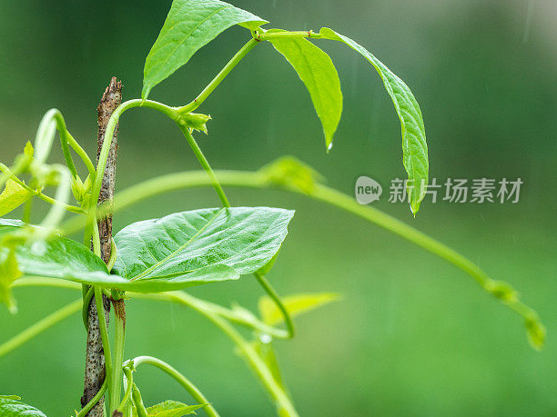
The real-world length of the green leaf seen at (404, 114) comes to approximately 82 millimeters.
